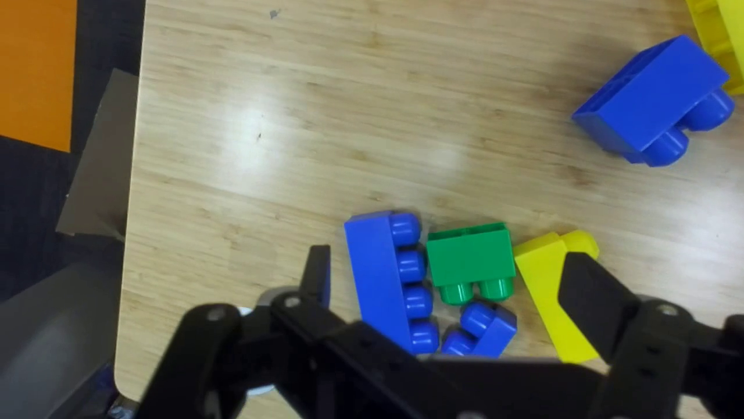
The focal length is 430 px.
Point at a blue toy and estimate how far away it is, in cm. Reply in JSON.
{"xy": [388, 268], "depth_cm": 33.3}
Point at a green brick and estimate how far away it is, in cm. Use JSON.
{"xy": [471, 256], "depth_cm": 32.4}
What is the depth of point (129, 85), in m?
0.87
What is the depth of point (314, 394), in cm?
10.1
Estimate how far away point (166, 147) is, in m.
0.40
